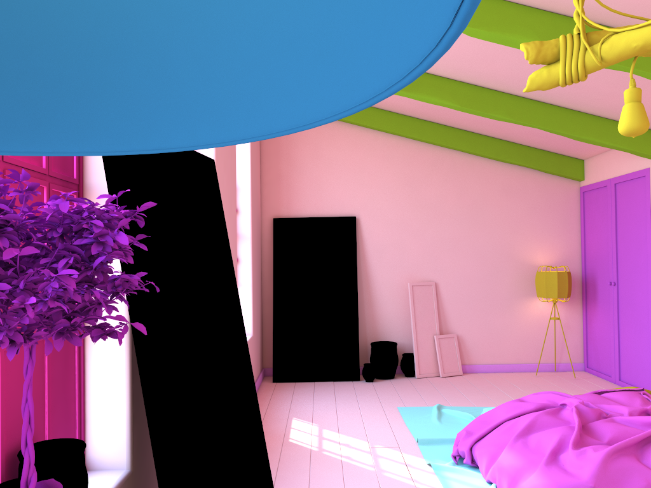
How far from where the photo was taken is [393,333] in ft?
25.8

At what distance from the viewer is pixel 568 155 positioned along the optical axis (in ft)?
25.5

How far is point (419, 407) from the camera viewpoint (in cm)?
605

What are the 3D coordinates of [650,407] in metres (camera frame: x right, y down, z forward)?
(2.53, 1.22, 4.38)

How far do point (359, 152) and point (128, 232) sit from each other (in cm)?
600

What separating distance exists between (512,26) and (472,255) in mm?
4123

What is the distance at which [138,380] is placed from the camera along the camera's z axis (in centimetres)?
255

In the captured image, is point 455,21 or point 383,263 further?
point 383,263

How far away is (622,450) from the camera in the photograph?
11.4 feet

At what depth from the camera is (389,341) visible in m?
7.75

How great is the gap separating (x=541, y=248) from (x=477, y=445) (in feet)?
14.3

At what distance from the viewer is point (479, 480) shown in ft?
13.3

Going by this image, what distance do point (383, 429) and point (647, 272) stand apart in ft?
11.7

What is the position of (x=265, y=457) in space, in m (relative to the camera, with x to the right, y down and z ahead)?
(-0.34, 1.17, 3.19)

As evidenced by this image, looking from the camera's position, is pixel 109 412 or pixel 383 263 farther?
pixel 383 263

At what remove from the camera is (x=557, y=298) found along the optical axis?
24.2 feet

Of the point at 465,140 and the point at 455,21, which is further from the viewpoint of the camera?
the point at 465,140

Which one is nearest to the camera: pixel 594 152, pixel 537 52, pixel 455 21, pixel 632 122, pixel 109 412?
pixel 455 21

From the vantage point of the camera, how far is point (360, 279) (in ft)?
25.8

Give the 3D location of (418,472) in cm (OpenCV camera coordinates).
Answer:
(69, 166, 423)

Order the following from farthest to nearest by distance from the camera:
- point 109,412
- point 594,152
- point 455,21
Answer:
point 594,152, point 109,412, point 455,21

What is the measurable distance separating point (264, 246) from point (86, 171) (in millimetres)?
5423

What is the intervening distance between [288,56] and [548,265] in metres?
7.90
